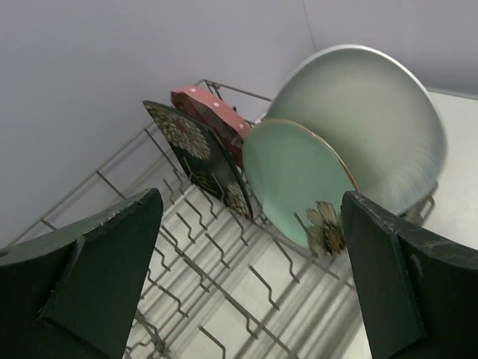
Measured at the fingertips, my distance to the dish rack located at (233, 291) is 391 mm.
Along the tool axis, the glossy black floral square plate located at (205, 161) sits beyond the tool tip by 246 mm.
The glossy black floral square plate located at (205, 161) is positioned to the gripper's left.
